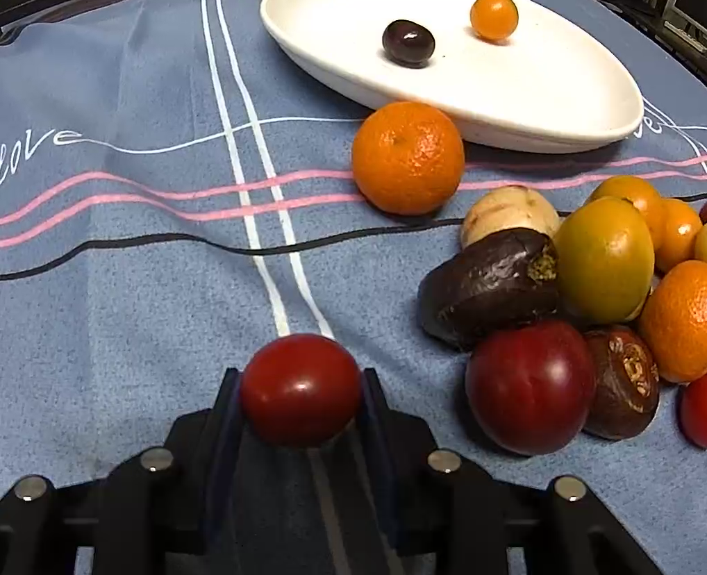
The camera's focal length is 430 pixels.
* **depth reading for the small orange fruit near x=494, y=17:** 252 mm.
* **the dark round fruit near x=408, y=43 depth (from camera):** 217 mm.
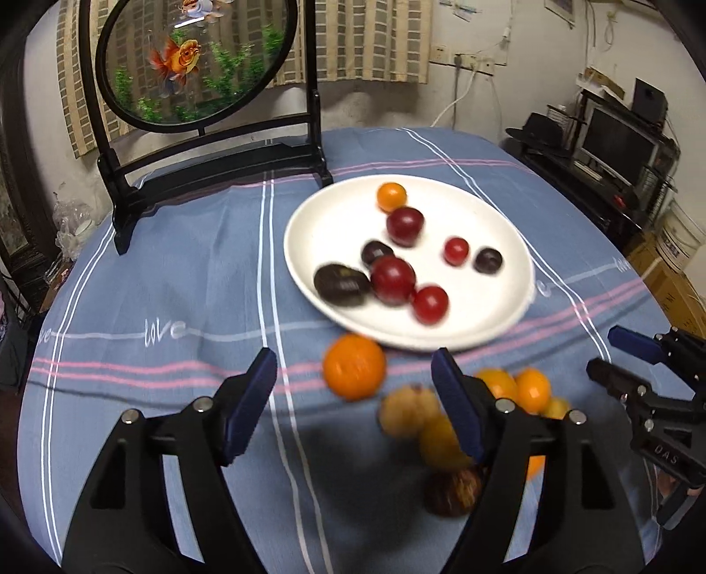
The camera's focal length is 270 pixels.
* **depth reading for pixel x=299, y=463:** 149 mm.
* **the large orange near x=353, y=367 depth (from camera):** 168 mm.
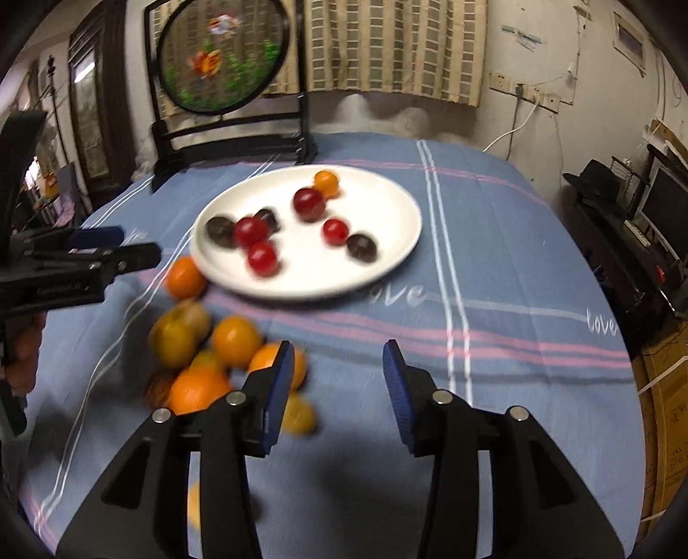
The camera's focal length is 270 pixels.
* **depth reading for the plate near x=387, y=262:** 217 mm.
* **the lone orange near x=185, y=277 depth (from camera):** 213 mm.
